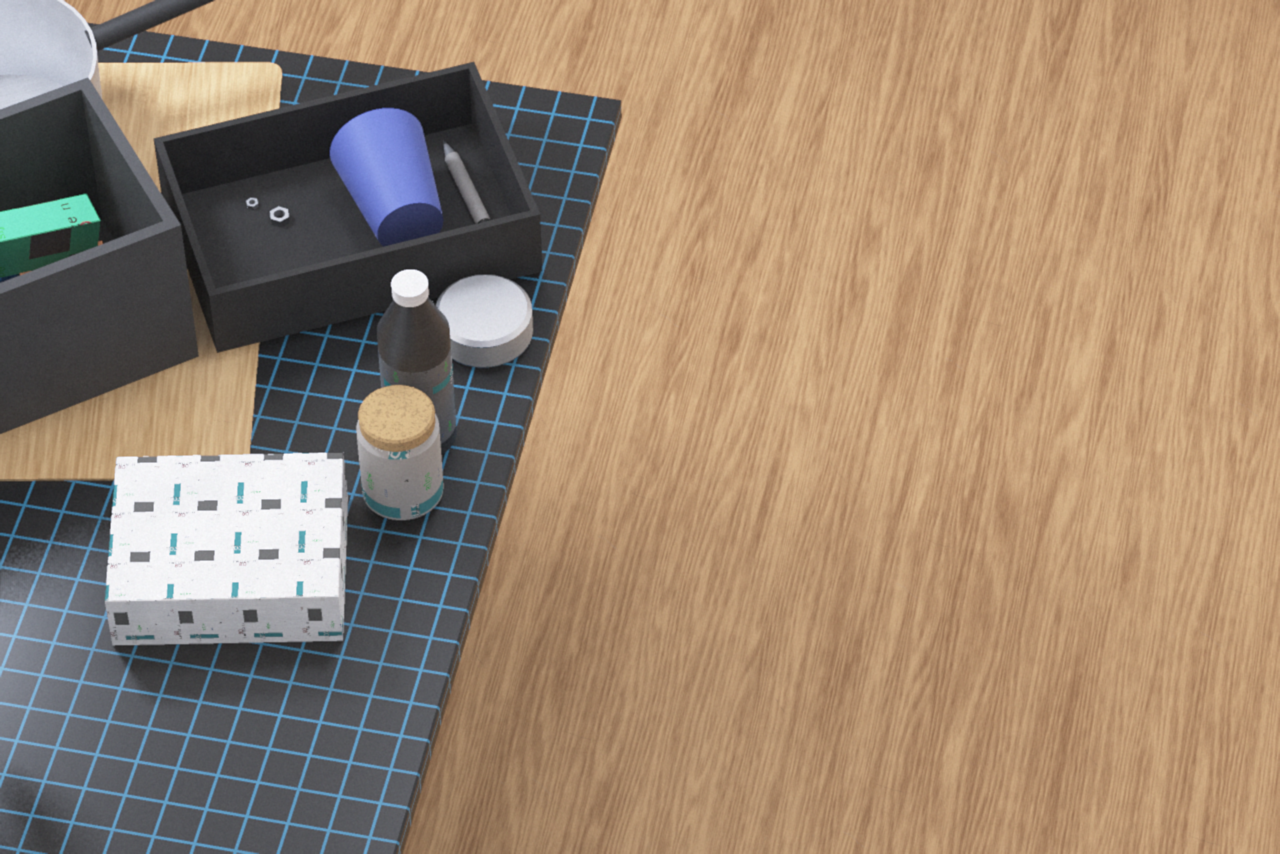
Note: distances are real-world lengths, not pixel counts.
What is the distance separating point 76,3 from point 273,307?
147.0 centimetres

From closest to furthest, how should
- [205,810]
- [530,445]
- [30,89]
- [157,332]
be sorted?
[205,810], [157,332], [30,89], [530,445]

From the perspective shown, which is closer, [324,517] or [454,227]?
[324,517]

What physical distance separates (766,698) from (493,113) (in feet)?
2.818

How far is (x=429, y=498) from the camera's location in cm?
349.4

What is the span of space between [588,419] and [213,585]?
120.3 cm

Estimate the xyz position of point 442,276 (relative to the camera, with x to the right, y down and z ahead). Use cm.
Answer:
(-17.5, -13.3, 364.9)

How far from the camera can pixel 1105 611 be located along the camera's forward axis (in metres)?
4.370

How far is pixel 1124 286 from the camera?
15.309 feet

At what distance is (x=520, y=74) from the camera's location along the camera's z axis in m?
4.891

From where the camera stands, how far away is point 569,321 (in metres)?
4.639

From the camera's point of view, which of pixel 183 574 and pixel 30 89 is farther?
pixel 30 89

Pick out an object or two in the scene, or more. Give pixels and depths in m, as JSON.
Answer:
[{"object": "jar", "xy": [399, 452], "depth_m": 3.439}, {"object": "box", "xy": [227, 549], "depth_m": 3.412}]

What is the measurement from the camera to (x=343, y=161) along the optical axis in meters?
3.690

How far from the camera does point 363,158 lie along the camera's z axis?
12.043 feet

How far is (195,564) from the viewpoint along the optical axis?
11.162 ft

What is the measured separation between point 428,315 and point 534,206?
0.236 metres

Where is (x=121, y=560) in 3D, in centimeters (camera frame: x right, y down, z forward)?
(-42.8, 11.0, 340.6)
